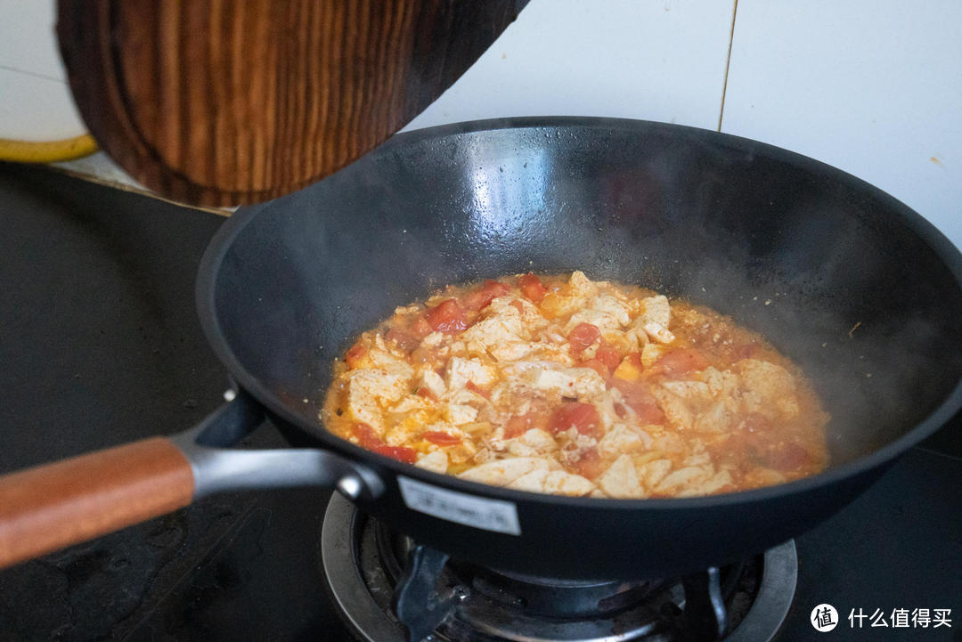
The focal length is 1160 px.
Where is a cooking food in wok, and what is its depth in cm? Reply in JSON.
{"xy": [579, 394], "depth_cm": 48.0}
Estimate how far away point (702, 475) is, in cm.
43.3
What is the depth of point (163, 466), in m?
0.331
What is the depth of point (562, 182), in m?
0.538
